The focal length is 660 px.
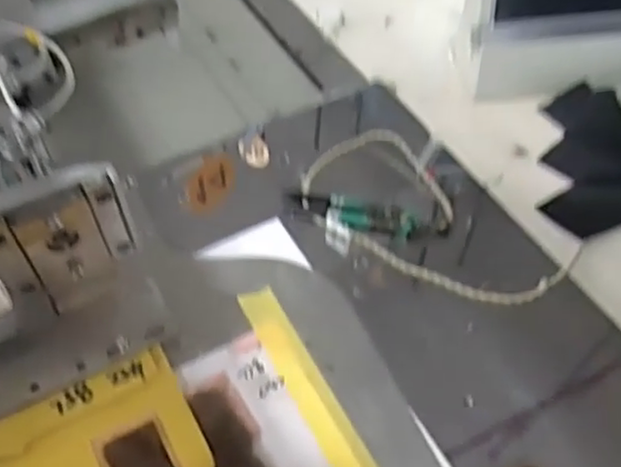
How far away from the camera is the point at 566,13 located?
1.903ft

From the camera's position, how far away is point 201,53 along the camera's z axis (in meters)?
0.620

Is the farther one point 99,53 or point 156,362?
point 99,53

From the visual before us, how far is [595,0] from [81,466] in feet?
1.779

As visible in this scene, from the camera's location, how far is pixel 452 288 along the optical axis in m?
0.468

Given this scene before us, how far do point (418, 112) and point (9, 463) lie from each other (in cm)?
43.5

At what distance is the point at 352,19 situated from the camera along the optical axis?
67.1 cm

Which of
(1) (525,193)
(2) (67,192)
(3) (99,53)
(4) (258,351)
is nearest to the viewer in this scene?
(2) (67,192)

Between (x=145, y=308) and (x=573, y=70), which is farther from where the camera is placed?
(x=573, y=70)

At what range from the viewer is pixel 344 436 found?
399 mm

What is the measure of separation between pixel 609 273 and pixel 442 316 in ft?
0.423

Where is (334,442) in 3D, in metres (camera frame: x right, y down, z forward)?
(0.014, 0.127, 0.397)

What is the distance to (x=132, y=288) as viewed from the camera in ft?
1.453

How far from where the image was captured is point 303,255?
48.3 cm

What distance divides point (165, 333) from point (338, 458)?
5.30 inches

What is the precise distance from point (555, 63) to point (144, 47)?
36.7 cm

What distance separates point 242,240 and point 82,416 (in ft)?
0.551

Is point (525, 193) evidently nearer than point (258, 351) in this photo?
No

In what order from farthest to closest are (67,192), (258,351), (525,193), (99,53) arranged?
(99,53) > (525,193) > (258,351) > (67,192)

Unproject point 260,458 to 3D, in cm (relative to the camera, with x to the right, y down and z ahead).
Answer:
(-3.0, 13.5, 39.1)

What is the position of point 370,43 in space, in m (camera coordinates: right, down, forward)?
(0.058, -0.184, 0.655)

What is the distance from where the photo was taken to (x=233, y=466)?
376 millimetres

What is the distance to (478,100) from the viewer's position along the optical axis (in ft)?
1.964
